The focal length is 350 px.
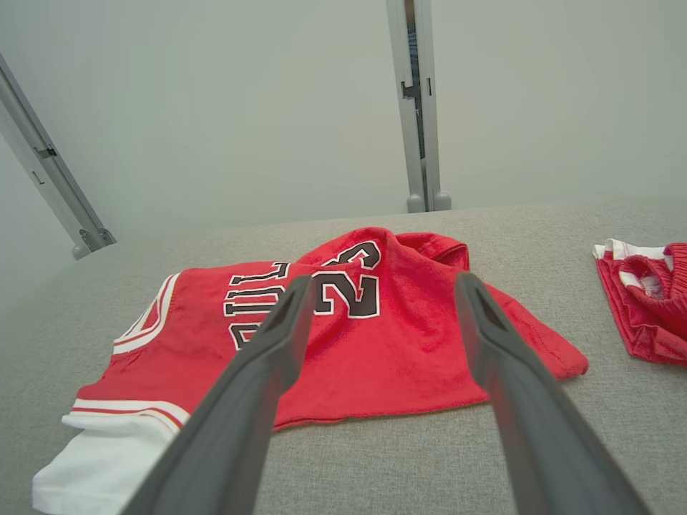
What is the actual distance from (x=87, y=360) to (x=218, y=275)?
17.7 centimetres

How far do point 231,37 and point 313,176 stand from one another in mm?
348

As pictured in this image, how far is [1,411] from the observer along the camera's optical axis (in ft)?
1.187

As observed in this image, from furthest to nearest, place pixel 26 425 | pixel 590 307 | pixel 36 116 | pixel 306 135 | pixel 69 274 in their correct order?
1. pixel 36 116
2. pixel 306 135
3. pixel 69 274
4. pixel 26 425
5. pixel 590 307

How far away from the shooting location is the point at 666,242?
353 mm

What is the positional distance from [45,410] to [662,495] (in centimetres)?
50.0

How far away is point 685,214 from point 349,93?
65.0 cm

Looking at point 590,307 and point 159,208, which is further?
point 159,208

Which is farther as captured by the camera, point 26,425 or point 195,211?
point 195,211

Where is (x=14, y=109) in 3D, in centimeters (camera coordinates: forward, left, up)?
(93.1, 84.8, 38.3)

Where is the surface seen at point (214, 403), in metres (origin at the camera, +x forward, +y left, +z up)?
(0.069, 0.024, -0.028)

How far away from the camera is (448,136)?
794 mm

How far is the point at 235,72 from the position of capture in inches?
32.20

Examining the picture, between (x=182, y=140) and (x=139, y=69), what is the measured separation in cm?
18.0

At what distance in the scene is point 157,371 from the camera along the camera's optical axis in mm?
343

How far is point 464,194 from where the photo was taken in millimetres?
860

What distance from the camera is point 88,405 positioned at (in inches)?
12.66

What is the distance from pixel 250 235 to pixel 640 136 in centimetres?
80.6

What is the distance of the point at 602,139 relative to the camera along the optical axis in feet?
2.306

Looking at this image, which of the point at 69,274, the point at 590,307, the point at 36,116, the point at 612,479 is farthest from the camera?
the point at 36,116

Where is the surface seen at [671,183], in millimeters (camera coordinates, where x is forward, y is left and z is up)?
(705, -723, 164)

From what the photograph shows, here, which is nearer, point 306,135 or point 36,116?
point 306,135

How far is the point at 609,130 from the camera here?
27.13 inches
